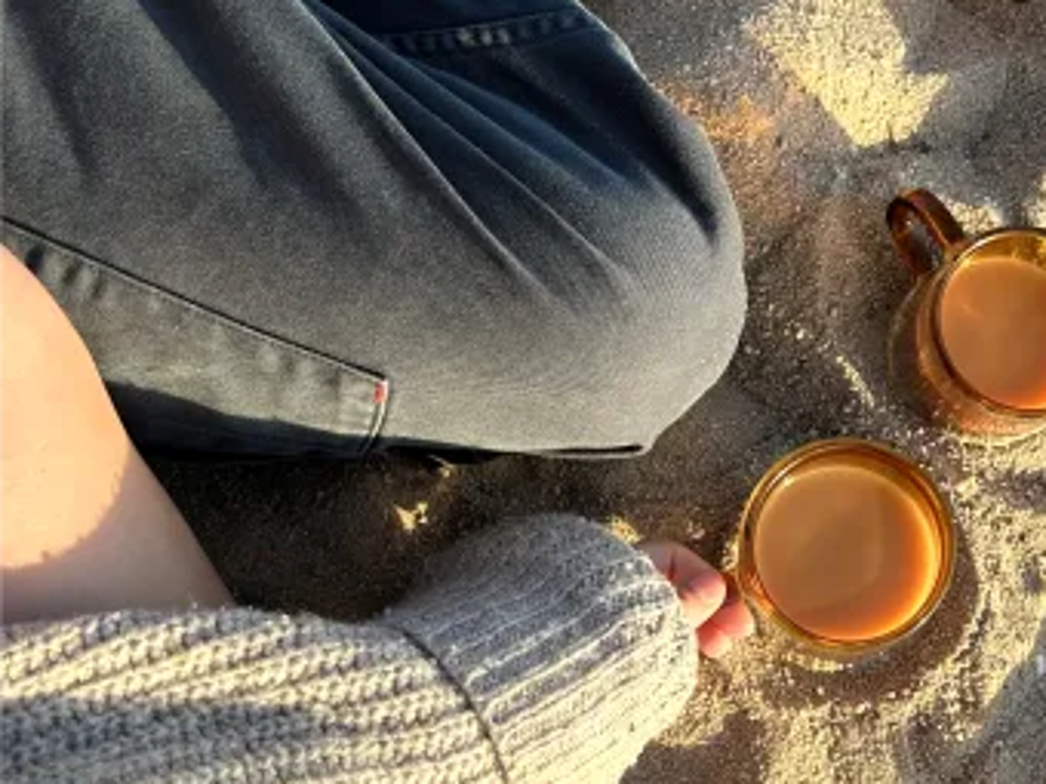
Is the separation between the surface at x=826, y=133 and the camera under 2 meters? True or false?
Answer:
true
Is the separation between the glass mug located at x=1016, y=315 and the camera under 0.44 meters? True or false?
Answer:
false
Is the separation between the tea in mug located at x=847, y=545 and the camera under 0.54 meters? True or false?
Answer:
false
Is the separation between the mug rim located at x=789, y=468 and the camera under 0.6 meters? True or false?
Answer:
false
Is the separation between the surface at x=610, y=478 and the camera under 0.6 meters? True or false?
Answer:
false
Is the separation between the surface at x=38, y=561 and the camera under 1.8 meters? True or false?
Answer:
true
